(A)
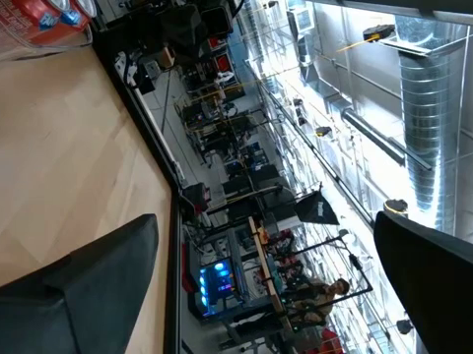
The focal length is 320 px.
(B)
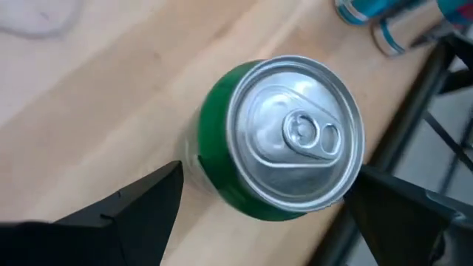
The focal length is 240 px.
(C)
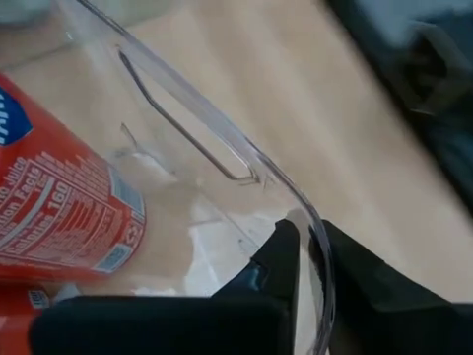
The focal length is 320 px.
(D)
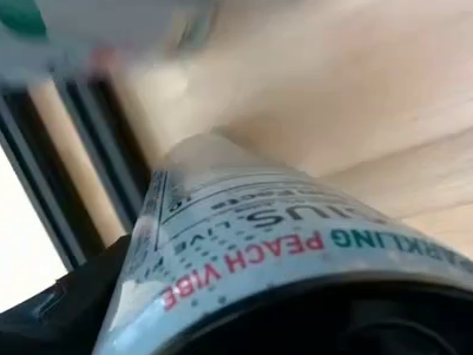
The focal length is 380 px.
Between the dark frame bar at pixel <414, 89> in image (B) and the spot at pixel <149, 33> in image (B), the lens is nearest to the spot at pixel <149, 33> in image (B).
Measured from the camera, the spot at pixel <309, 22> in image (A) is 16 ft away.
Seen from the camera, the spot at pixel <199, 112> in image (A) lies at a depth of 16 ft.
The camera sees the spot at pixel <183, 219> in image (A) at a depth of 3 ft.
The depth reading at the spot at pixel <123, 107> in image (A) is 2 ft.
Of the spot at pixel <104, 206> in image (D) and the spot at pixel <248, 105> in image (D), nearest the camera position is the spot at pixel <248, 105> in image (D).
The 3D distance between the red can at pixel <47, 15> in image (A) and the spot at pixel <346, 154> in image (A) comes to 16 ft.
